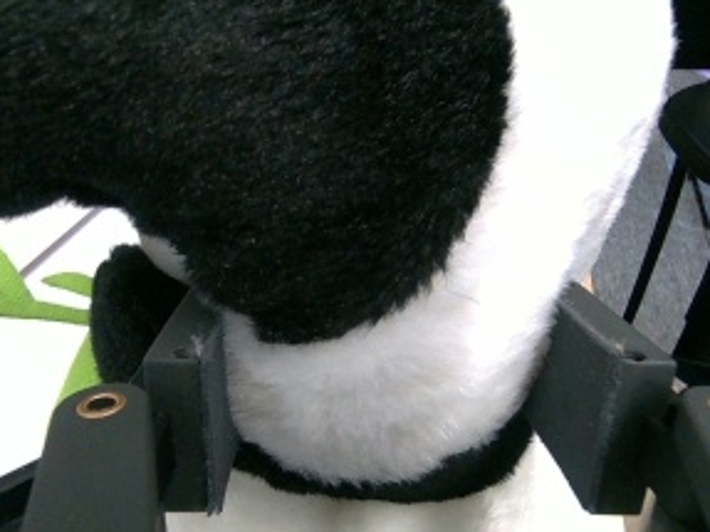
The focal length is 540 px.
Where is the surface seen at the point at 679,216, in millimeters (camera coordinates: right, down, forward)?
(750, -115, 1269)

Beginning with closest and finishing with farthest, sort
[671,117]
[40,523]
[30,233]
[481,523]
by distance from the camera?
[40,523]
[481,523]
[30,233]
[671,117]

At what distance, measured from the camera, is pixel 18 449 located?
0.24m

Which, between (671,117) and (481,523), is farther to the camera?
(671,117)

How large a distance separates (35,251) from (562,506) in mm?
305

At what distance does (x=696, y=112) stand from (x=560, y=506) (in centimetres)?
27.6

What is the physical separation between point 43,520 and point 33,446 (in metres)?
0.24

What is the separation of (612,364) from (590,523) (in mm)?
197

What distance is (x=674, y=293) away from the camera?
3.736 ft

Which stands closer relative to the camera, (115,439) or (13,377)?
(115,439)

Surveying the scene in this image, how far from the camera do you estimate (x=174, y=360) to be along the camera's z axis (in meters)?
0.07

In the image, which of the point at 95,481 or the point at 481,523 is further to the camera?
the point at 481,523

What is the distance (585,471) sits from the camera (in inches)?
3.17

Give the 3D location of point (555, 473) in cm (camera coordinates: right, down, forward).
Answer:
(9.0, 9.4, 24.5)

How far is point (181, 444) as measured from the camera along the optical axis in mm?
73

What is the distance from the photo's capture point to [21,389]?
10.30 inches

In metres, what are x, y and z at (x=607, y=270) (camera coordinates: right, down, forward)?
(0.542, 0.011, 1.176)

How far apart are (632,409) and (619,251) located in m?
1.26

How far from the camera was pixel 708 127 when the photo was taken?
0.35 metres

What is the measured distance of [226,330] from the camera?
0.09 metres

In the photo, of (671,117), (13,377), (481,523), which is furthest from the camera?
(671,117)

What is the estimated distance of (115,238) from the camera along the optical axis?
1.057 ft

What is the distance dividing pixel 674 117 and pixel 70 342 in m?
0.40
